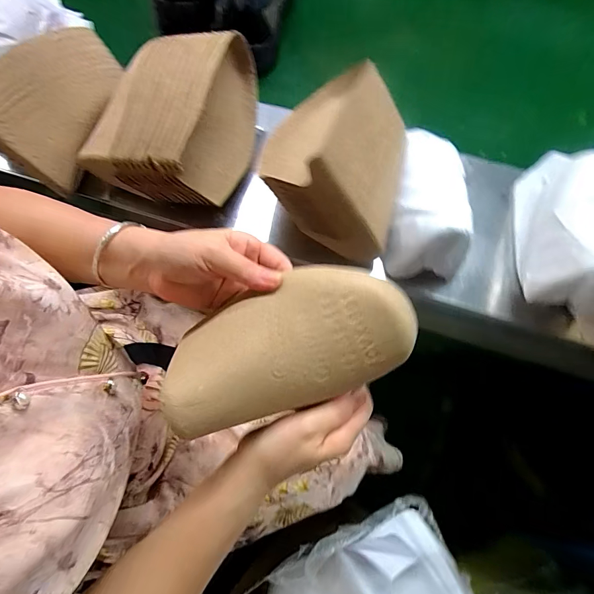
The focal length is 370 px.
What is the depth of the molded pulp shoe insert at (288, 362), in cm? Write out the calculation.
Edges: (161, 410), (402, 290)
True size ≈ 20.1 cm
Size in pixels = sqrt((402 - 161)^2 + (410 - 290)^2) = 269 px
Depth = focal length * true size / size in pixels = 370 * 20.1 / 269 = 27.6 cm
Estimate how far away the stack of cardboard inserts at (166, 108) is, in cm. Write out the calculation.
Edges: (80, 149), (254, 148)
True size ≈ 21.3 cm
Size in pixels = sqrt((254 - 80)^2 + (149 - 148)^2) = 174 px
Depth = focal length * true size / size in pixels = 370 * 21.3 / 174 = 45.3 cm
